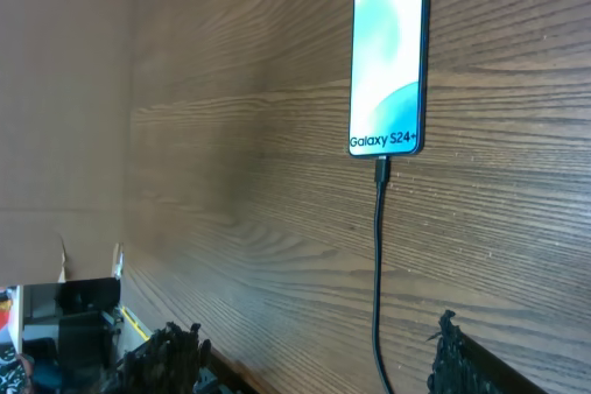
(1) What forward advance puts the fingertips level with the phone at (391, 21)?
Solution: 0.284 m ahead.
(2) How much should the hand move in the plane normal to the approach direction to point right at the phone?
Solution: Shift 0.059 m to the right and 0.083 m up.
